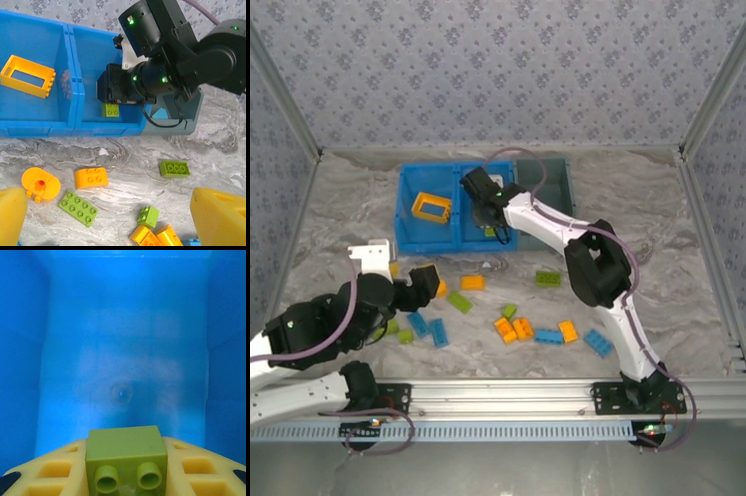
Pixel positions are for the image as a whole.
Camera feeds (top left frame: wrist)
(1) Need to know: does aligning with the blue bin at pixel (67,125) require a leftward move of the jaws? (yes/no)
Solution: yes
(2) Need to know: does aligning with the green brick at pixel (78,207) require a leftward move of the jaws? (yes/no)
Solution: yes
(3) How far is the green brick at pixel (78,207) from the tool's pointing line, up or down, in the wrist camera image?
Solution: Looks like 0.203 meters down.
